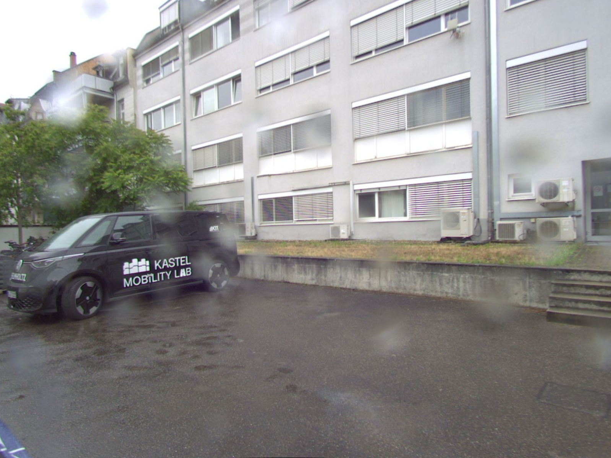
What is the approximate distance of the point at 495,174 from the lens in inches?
457

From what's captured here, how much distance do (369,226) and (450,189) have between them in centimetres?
311

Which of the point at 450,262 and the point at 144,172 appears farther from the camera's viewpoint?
the point at 144,172

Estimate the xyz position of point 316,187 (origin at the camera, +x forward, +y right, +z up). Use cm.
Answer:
(1570, 45, 165)

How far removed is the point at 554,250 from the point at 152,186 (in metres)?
15.0

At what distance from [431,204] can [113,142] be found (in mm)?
15982

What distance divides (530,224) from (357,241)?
17.7 feet

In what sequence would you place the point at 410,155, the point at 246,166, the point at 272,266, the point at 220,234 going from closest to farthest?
1. the point at 220,234
2. the point at 272,266
3. the point at 410,155
4. the point at 246,166

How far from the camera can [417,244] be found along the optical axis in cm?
1210

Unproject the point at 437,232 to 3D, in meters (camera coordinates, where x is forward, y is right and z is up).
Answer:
(12.78, 4.33, -0.12)

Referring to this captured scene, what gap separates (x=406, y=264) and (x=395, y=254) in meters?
1.15

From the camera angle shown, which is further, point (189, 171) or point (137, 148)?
point (189, 171)

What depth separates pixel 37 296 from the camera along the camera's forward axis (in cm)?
595

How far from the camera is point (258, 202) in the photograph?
17965mm

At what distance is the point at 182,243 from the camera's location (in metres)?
7.94

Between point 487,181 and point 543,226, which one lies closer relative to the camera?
point 543,226

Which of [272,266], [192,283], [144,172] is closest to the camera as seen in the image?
[192,283]

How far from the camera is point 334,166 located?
15172 millimetres

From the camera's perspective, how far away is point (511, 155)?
37.4 ft

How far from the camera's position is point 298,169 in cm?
1658

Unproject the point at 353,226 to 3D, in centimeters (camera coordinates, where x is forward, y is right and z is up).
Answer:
(1467, 180, 10)

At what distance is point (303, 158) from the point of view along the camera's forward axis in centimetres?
1643

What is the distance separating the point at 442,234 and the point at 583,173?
3.99m
